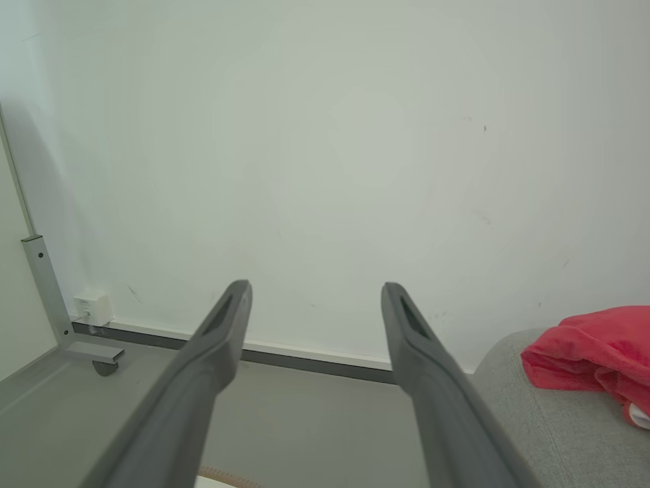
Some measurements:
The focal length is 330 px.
[request] What's the camera's distance to point column 215, row 463?
A) 0.884 m
B) 0.603 m
[reply] B
[request] What distance is point column 174, row 133 from the camera at?
A) 0.389 m
B) 0.104 m
C) 0.201 m
D) 0.751 m
[reply] D
[request] For this image, determine the depth of point column 99, row 232.
A) 0.897 m
B) 0.434 m
C) 1.290 m
D) 0.624 m
[reply] A
